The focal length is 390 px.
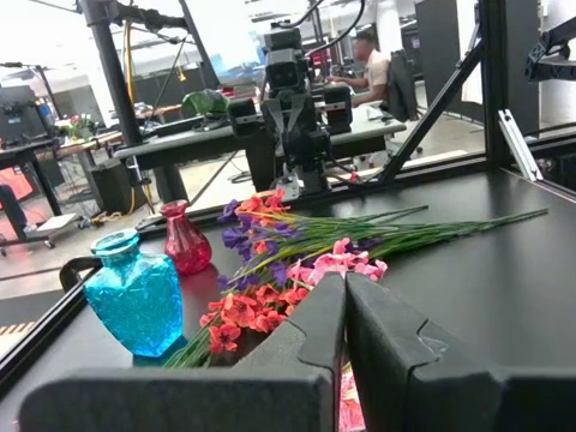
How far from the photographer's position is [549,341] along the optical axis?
0.30 metres

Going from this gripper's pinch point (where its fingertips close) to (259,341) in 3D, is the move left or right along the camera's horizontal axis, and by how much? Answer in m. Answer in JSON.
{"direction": "left", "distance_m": 0.044}

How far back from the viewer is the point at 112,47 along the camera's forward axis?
101.2 cm

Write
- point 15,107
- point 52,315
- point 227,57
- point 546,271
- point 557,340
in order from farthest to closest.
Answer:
point 15,107 → point 227,57 → point 52,315 → point 546,271 → point 557,340

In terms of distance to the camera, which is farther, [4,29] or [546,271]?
[4,29]

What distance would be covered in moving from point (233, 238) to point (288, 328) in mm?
410

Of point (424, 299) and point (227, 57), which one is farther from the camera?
point (227, 57)

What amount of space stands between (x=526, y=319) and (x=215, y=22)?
0.94 m

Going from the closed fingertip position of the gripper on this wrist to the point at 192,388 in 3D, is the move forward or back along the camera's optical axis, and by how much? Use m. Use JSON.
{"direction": "back", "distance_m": 0.074}

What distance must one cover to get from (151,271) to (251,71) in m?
0.83

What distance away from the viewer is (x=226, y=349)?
38.3 centimetres

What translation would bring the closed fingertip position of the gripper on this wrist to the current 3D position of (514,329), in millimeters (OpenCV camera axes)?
(176, 76, 208)

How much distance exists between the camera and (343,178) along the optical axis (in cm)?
76.2

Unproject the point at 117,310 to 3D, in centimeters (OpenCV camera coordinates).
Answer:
(-16.5, 9.1, 38.3)

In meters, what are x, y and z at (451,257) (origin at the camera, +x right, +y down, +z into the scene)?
(0.192, 0.048, 0.443)

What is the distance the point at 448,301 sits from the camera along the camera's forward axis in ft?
1.22

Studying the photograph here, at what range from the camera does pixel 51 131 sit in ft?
12.64

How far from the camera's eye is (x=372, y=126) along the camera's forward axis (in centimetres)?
104.9

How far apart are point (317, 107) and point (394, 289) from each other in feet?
1.04

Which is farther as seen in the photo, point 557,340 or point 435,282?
point 435,282

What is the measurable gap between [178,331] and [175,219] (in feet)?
0.65

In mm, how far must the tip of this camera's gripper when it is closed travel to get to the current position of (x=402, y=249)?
408

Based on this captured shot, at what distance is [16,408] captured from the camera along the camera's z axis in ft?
1.27

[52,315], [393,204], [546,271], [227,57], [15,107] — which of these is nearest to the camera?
[546,271]

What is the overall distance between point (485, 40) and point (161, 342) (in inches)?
27.28

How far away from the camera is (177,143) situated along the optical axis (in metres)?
1.11

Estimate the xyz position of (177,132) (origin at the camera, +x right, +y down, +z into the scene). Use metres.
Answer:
(-0.323, -0.244, 1.159)
